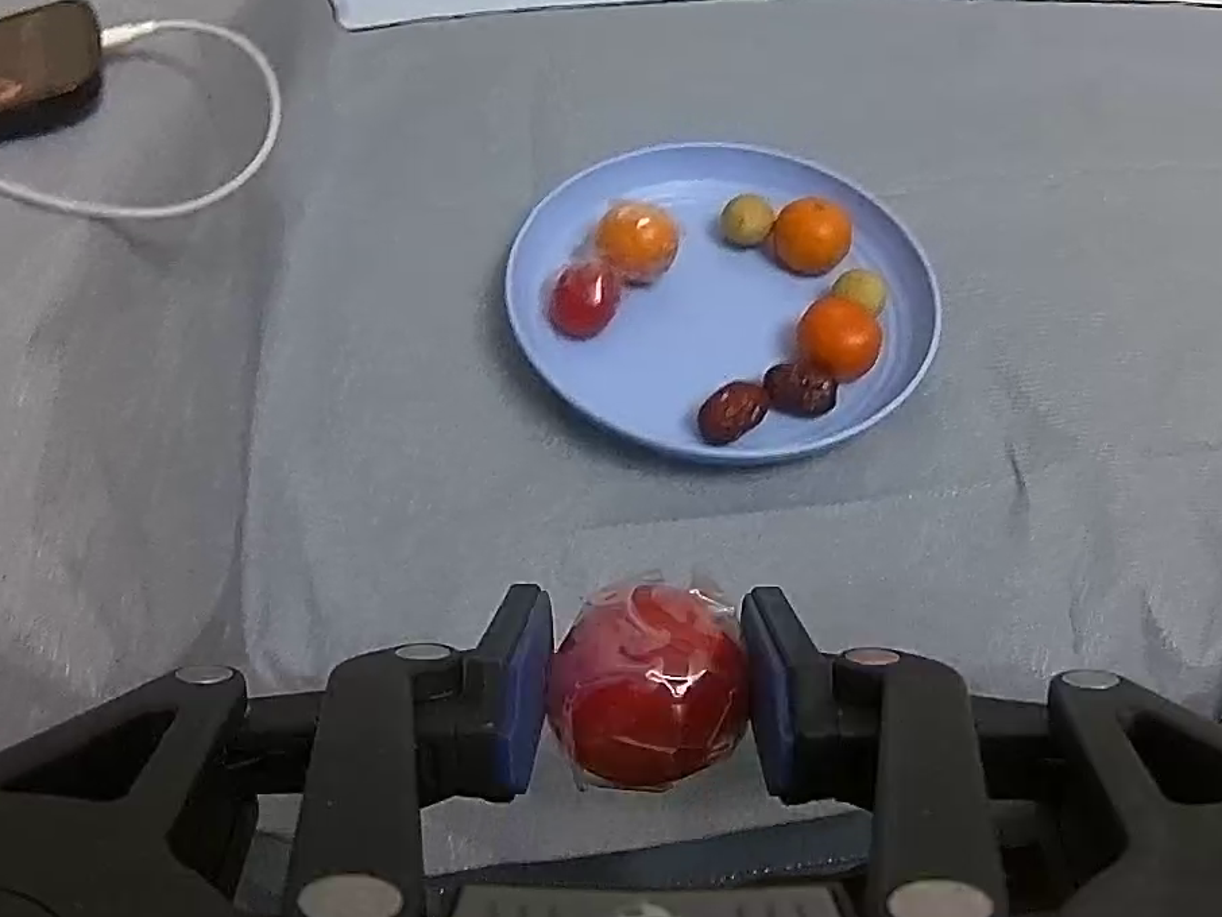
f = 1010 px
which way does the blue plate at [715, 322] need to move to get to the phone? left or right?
left
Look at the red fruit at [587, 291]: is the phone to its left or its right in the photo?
left
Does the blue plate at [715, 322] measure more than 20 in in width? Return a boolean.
false
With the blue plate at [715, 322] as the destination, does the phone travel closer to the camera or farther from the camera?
farther
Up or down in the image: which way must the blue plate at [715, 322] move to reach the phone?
up
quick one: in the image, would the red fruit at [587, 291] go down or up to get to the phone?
up
